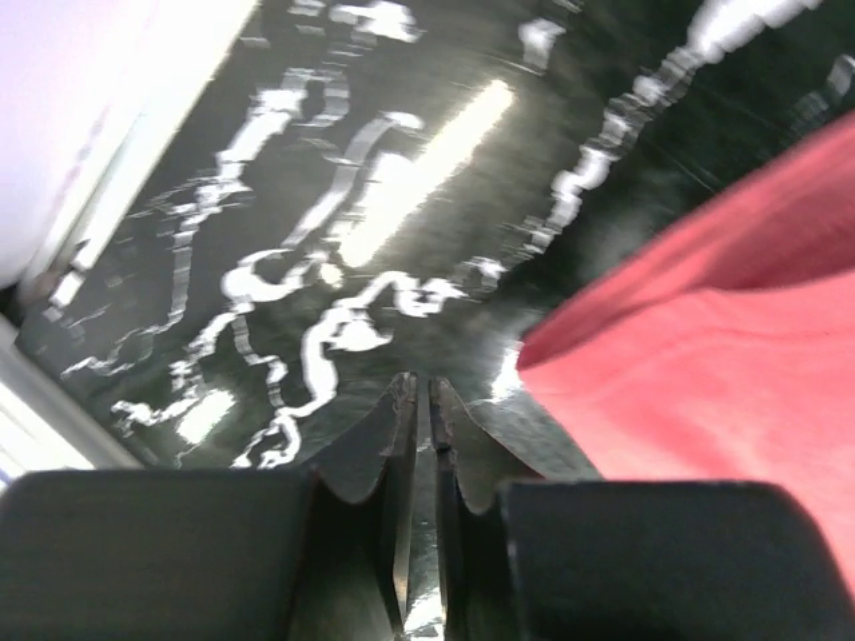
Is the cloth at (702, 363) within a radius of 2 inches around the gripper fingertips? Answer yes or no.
no
